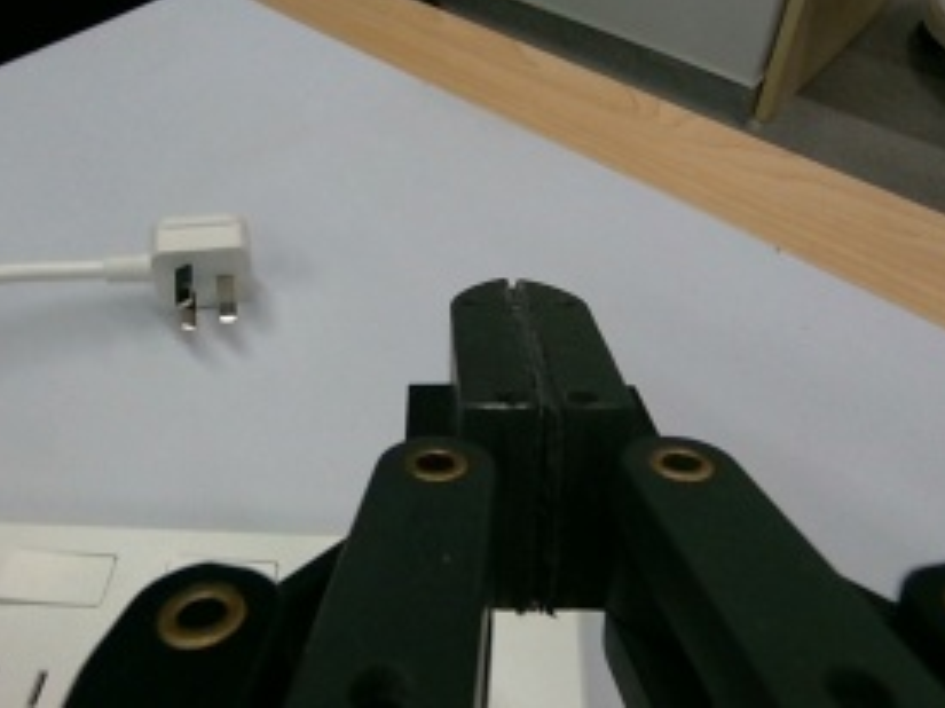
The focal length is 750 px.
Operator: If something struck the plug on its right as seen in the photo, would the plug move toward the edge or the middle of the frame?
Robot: the edge
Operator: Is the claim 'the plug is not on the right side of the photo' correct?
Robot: yes
